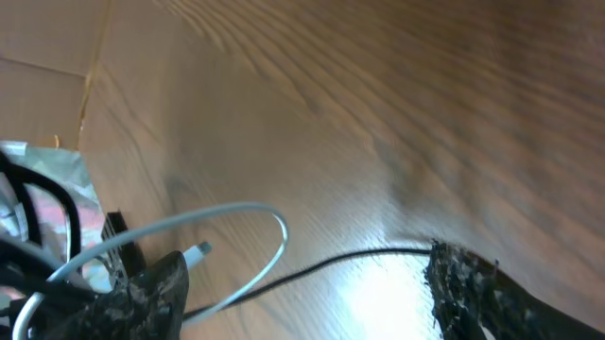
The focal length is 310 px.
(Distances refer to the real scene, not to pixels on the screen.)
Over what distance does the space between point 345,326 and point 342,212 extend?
94 millimetres

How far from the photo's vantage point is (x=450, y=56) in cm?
20.6

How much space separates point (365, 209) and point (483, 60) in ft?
0.428

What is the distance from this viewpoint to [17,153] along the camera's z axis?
2.484ft

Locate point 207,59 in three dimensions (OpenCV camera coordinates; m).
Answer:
(-0.122, -0.146, 0.406)

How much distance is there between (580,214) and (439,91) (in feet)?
0.350

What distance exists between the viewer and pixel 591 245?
158mm

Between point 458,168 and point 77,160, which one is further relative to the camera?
point 77,160

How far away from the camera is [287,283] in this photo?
11.70 inches

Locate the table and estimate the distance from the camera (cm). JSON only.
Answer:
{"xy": [378, 274], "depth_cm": 23.6}

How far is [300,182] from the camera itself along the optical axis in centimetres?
29.1

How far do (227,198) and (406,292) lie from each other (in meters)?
0.224

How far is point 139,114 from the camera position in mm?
546

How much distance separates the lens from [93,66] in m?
0.734

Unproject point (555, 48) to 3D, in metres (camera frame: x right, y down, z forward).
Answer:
(0.143, -0.067, 0.170)

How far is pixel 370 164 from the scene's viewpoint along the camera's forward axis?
0.800ft

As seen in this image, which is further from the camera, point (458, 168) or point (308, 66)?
point (308, 66)

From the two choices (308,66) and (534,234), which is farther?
(308,66)
